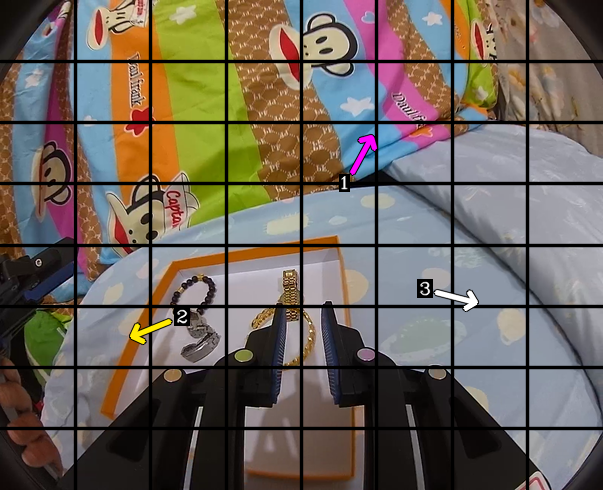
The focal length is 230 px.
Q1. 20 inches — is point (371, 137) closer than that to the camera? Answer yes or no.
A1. yes

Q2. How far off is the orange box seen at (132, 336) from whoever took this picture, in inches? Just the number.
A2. 7

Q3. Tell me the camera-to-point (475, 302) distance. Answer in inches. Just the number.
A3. 6

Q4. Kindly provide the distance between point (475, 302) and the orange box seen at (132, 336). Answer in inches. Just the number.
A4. 13

